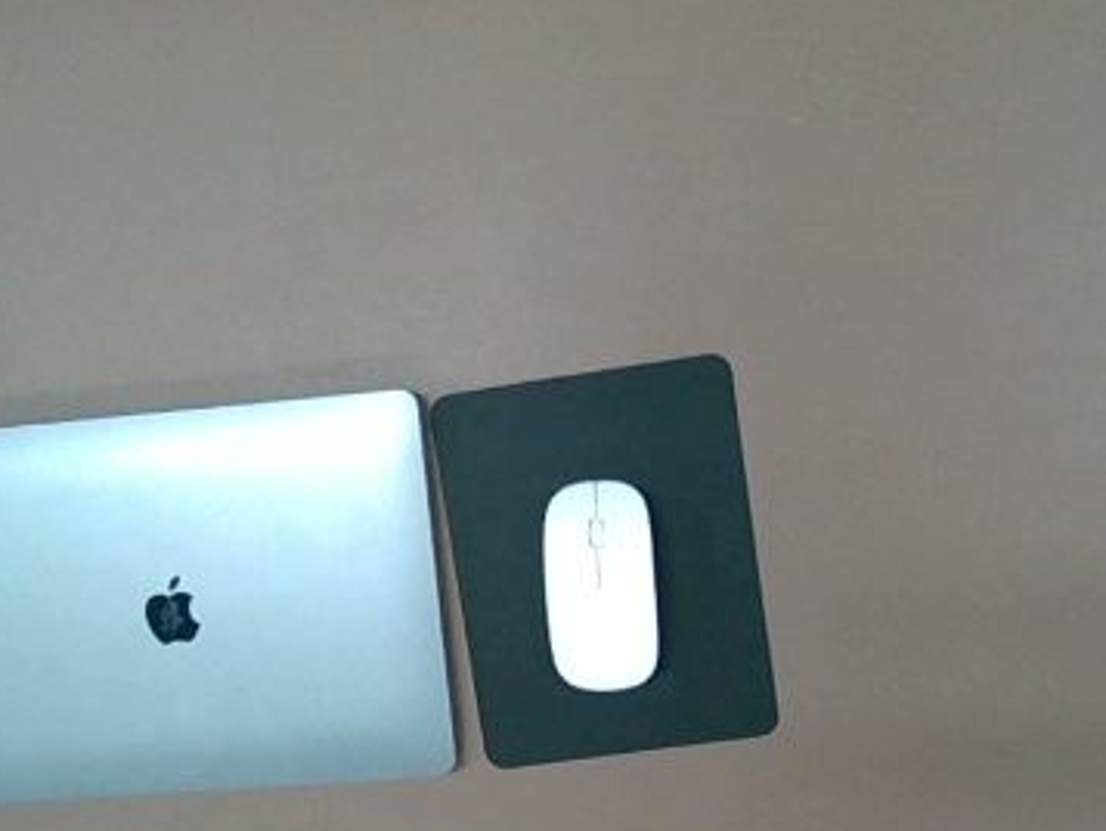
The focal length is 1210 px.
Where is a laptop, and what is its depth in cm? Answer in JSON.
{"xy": [168, 603], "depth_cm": 66.2}
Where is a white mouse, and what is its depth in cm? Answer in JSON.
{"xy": [602, 606], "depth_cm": 63.3}
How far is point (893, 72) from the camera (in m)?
0.616
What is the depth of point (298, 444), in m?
0.645
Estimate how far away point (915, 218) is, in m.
0.625
